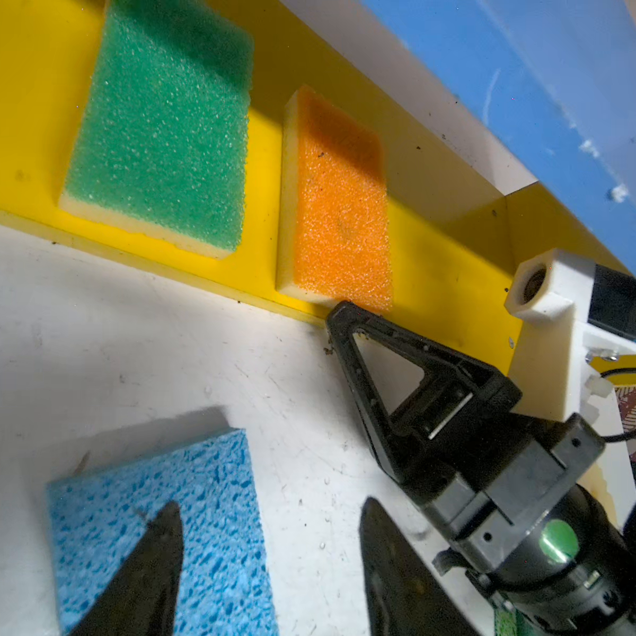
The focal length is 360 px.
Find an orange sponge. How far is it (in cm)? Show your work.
Location: (338, 203)
Edges: (333, 305), (341, 111)
Apparent span = sqrt((341 - 333)^2 + (305 - 111)^2) = 194 px
Real span ≈ 11.4 cm
Distance from the camera = focal length * real span / apparent span = 360 * 11.4 / 194 = 21.2 cm
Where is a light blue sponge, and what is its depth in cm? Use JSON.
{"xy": [220, 529], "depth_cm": 14.3}
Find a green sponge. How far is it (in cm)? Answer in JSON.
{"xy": [165, 126], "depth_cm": 14.8}
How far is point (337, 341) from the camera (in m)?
0.184
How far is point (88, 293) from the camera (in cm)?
14.9
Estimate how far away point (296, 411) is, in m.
0.195
